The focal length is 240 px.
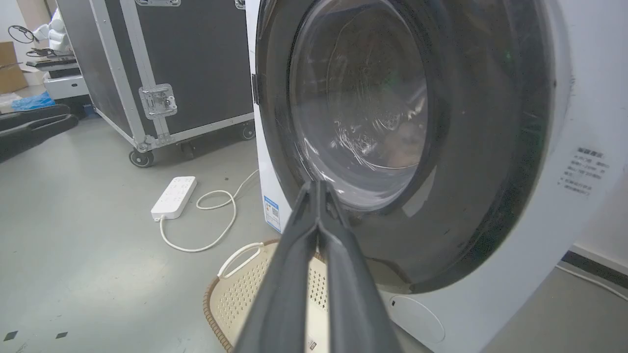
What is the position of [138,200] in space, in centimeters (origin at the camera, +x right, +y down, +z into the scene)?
(-69.2, 10.2, 93.8)

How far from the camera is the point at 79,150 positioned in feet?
4.378

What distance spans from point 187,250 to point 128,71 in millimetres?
680

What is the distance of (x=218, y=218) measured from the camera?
85.2cm

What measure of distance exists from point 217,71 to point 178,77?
17.9 centimetres

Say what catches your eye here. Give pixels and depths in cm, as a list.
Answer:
- black wheeled flight case (196,59): 99.9 cm

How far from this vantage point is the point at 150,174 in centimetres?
110.7

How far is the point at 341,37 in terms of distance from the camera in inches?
15.40

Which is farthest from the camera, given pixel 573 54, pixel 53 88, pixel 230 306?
pixel 53 88

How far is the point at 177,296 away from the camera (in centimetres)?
60.2

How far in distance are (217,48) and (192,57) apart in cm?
12.2

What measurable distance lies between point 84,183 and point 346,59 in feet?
4.188

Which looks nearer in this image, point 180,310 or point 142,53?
point 180,310

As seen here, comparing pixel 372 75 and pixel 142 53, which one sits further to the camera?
pixel 142 53

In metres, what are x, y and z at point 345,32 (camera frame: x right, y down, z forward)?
(0.054, -0.230, 0.380)

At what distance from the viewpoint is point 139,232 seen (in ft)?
2.592

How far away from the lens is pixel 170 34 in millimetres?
892

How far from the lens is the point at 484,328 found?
1.217 feet
